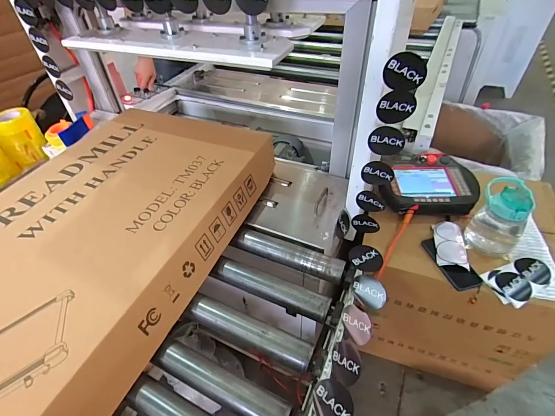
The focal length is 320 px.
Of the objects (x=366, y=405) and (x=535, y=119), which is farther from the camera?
(x=535, y=119)

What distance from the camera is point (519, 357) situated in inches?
38.90

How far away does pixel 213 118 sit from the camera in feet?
4.896

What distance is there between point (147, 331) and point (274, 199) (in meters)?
0.495

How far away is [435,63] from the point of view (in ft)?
5.194

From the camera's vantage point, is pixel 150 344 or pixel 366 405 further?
pixel 366 405

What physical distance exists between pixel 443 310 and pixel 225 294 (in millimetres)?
741

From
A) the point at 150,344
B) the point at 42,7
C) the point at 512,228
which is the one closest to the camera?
the point at 150,344

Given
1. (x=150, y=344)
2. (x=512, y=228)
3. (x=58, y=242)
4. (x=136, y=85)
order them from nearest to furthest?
(x=150, y=344), (x=58, y=242), (x=512, y=228), (x=136, y=85)

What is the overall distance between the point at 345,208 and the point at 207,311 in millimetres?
471

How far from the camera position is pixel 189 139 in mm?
933

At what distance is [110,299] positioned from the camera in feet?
1.812

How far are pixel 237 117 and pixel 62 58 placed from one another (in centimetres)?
69.5

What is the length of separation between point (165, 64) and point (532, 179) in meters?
1.777

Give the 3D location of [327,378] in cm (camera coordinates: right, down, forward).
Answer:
(8.7, 30.7, 57.5)

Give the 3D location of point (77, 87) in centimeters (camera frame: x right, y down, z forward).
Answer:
(-78.5, -47.3, 117.7)

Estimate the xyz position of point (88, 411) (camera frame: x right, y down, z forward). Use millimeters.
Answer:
(-304, 327, 484)

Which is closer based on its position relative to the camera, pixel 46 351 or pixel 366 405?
pixel 46 351

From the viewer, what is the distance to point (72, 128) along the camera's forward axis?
44.04 inches

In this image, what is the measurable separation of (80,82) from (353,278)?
123.8 centimetres

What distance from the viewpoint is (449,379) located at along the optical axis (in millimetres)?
1198

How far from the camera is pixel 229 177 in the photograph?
791 millimetres

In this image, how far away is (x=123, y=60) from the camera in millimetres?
1323
